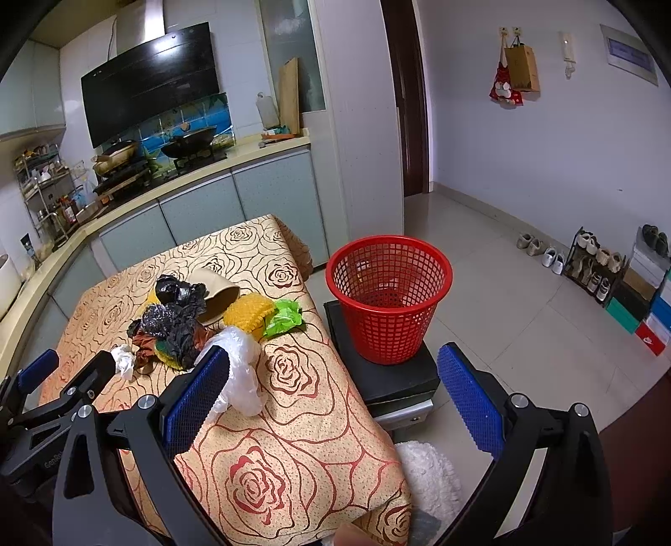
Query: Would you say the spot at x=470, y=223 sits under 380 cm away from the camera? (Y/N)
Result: Y
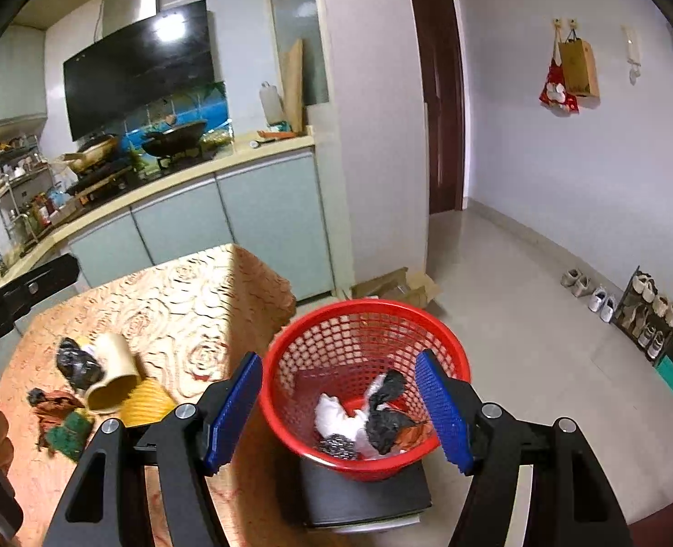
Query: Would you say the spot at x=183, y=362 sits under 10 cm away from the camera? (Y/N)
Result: N
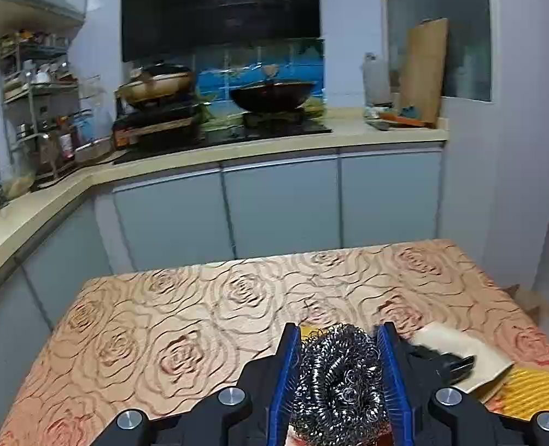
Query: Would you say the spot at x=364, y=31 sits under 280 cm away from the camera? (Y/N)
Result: Y
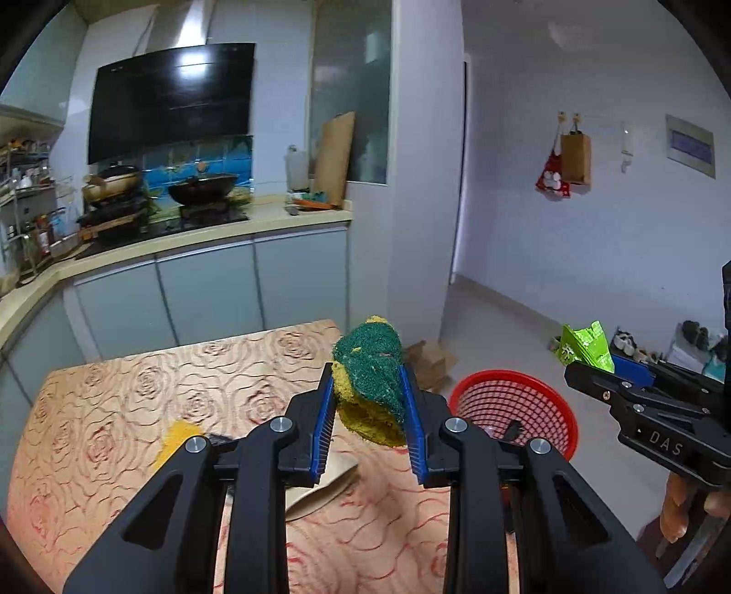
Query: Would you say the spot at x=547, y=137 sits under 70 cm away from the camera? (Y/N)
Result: N
